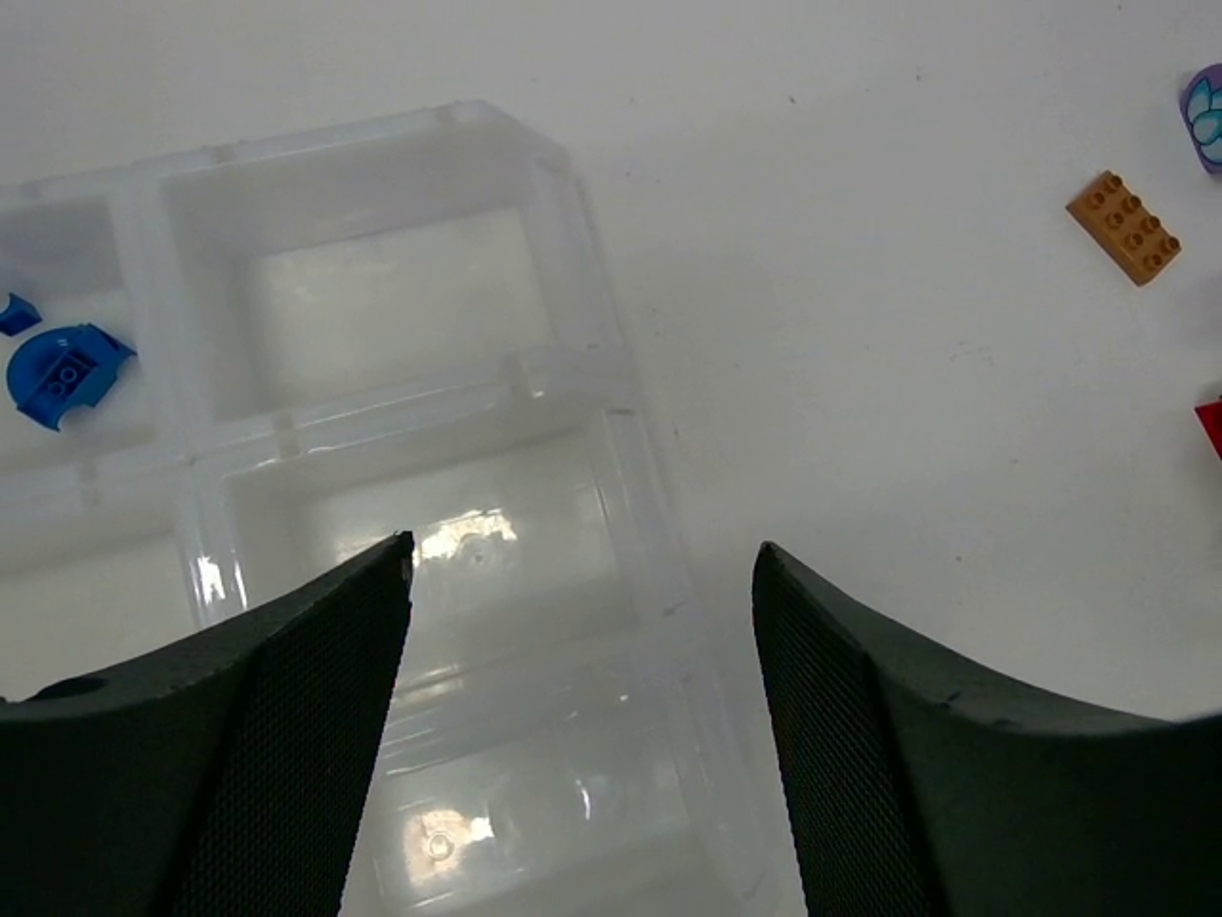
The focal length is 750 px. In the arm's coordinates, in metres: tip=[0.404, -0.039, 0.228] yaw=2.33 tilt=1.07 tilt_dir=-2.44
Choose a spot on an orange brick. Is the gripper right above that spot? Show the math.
Orange brick: at (1125, 228)
Spot straight below the gripper: (543, 583)
Offset right in the image ≈ 0.328 m
Offset up in the image ≈ 0.208 m
Image right, in the arm's axes = (cos(yaw), sin(yaw)) = (cos(2.33), sin(2.33)) = (-0.688, 0.725)
Image up, in the arm's axes = (-sin(yaw), cos(yaw)) = (-0.725, -0.688)
Move = offset right × image right + offset up × image up = 0.328 × (-0.688, 0.725) + 0.208 × (-0.725, -0.688) = (-0.376, 0.095) m
Goal = tip + move = (0.404, -0.039) + (-0.376, 0.095) = (0.028, 0.056) m
Distance to move = √((-0.376)² + 0.095²) = 0.388 m
Lined up (within 0.02 m)? 0.388 ≥ 0.02, so no
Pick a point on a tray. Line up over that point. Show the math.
Tray: at (575, 251)
Spot straight below the gripper: (543, 583)
Offset right in the image ≈ 0.009 m
Offset up in the image ≈ 0.153 m
Image right, in the arm's axes = (cos(yaw), sin(yaw)) = (cos(2.33), sin(2.33)) = (-0.688, 0.725)
Image up, in the arm's axes = (-sin(yaw), cos(yaw)) = (-0.725, -0.688)
Move = offset right × image right + offset up × image up = 0.009 × (-0.688, 0.725) + 0.153 × (-0.725, -0.688) = (-0.117, -0.099) m
Goal = tip + move = (0.404, -0.039) + (-0.117, -0.099) = (0.287, -0.138) m
Distance to move = √((-0.117)² + (-0.099)²) = 0.153 m
Lined up already (within 0.02 m)? 0.153 ≥ 0.02, so no
